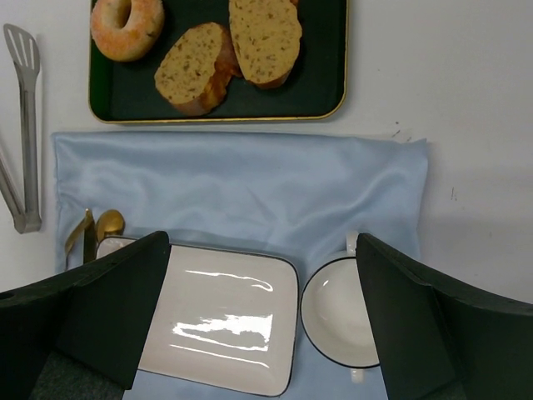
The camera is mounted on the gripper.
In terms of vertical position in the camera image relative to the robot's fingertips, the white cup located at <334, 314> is further down.
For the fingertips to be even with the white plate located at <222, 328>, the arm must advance 4.2 cm.
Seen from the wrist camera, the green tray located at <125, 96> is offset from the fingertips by 18.6 cm left.
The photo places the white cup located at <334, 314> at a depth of 34.1 cm.
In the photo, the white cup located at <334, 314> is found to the right of the gripper.
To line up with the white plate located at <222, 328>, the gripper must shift left.
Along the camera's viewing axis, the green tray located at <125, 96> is 41.4 cm out.
